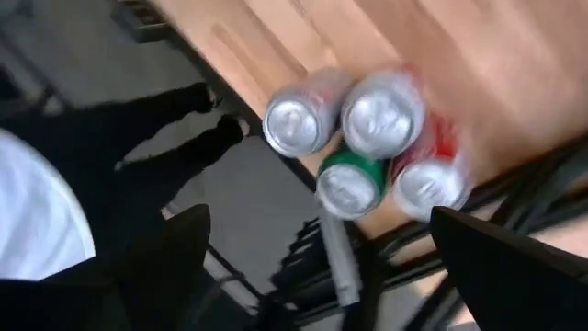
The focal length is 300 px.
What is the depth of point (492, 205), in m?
0.329
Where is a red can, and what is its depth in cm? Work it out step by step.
Pixel: (429, 178)
Opposite edges: (389, 177), (463, 156)
Size in pixels = √((463 - 389)² + (177 - 156)²) = 77 px
True size ≈ 6.3 cm
Depth = focal length × true size / size in pixels = 300 × 6.3 / 77 = 24.5 cm
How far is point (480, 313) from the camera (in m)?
0.083
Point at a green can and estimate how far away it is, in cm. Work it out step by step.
Pixel: (352, 180)
Opposite edges: (318, 173), (382, 197)
Size in pixels = √((382 - 318)² + (197 - 173)²) = 68 px
True size ≈ 6.0 cm
Depth = focal length × true size / size in pixels = 300 × 6.0 / 68 = 26.5 cm
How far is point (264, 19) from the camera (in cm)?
34.4
